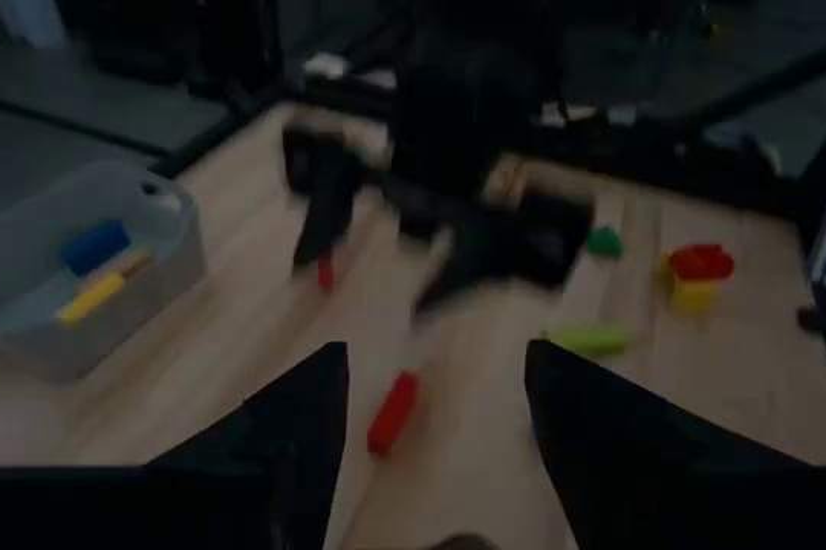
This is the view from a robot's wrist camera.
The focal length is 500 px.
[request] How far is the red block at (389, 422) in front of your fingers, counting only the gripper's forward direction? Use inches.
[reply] 8.4 in
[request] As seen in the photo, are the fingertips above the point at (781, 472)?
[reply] Yes
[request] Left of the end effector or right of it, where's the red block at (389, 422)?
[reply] Left
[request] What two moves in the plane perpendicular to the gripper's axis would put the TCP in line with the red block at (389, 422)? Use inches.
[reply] Left 0.6 in / down 6.7 in
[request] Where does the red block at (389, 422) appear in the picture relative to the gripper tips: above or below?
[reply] Below
